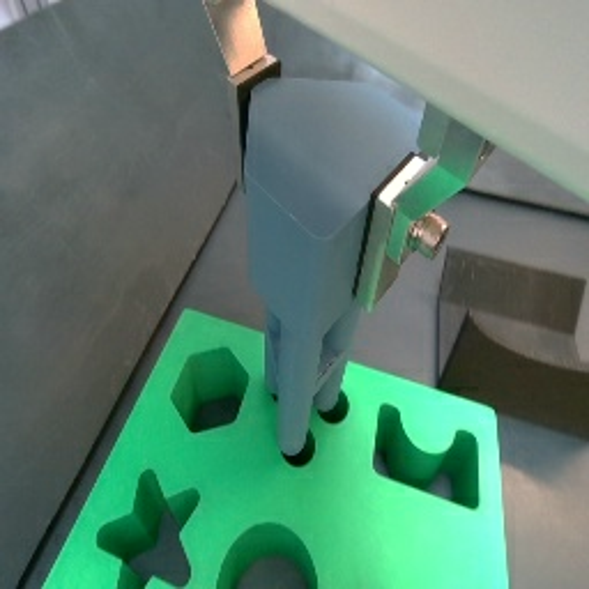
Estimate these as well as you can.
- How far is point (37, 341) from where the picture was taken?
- It's roughly 25.4 cm from the lens.
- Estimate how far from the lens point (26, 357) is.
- That's 24.7 cm.
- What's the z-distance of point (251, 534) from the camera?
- 20.6 cm, roughly.
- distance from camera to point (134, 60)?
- Depth: 36.2 cm.
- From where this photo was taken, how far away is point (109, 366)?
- Its depth is about 29.0 cm.
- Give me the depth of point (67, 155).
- The camera is 29.6 cm from point (67, 155).
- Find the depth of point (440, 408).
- About 23.9 cm.
